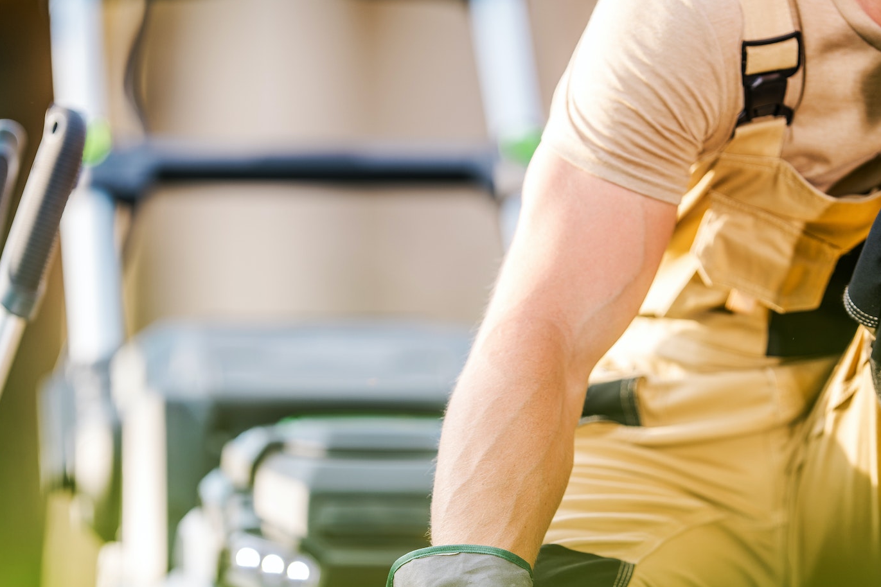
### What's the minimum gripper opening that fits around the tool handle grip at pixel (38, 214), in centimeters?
3.6cm

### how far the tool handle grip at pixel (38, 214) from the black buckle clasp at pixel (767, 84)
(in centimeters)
61.6cm

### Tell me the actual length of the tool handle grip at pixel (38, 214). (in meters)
0.177m

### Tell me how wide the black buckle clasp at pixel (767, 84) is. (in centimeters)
3.8cm

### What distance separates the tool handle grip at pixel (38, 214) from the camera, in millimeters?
1700mm

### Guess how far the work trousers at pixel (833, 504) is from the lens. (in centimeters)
168.6cm

